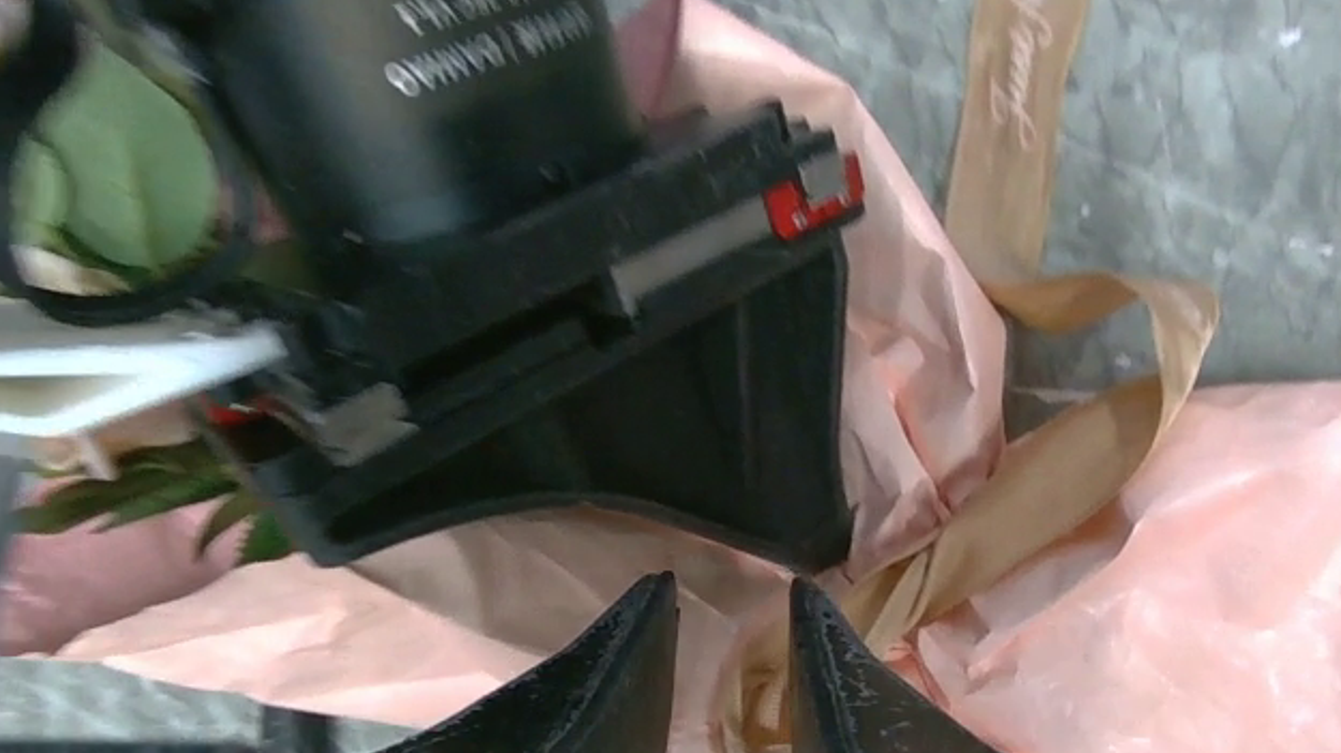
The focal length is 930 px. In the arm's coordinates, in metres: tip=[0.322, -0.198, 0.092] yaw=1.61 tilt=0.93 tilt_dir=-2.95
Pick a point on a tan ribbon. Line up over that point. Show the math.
Tan ribbon: pixel (1065, 468)
Going straight down, the gripper lands at: (813, 572)
Offset right in the image ≈ 0.055 m
Offset up in the image ≈ 0.023 m
Image right, in the arm's axes = (cos(yaw), sin(yaw)) = (cos(1.61), sin(1.61)) = (-0.039, 0.999)
Image up, in the arm's axes = (-sin(yaw), cos(yaw)) = (-0.999, -0.039)
Move = offset right * image right + offset up * image up = 0.055 * (-0.039, 0.999) + 0.023 * (-0.999, -0.039) = (-0.025, 0.054) m
Goal = tip + move = (0.322, -0.198) + (-0.025, 0.054) = (0.297, -0.144) m
Distance to move = sqrt((-0.025)^2 + 0.054^2) = 0.060 m
Lined up before the move (within 0.02 m)? 0.060 >= 0.02, so no
